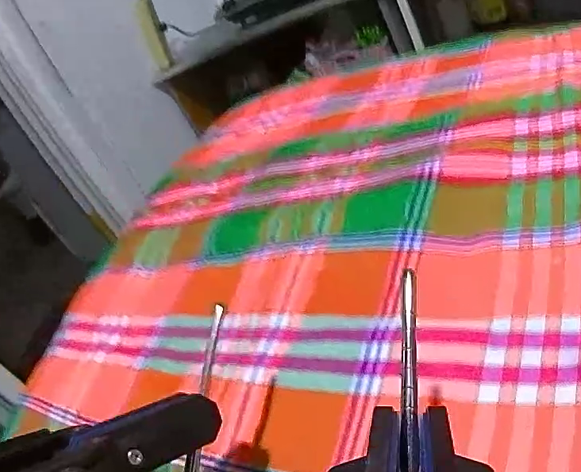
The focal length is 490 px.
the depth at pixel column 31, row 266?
275.2 centimeters
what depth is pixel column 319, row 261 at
28.0 centimeters
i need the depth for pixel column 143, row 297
36.2 centimeters
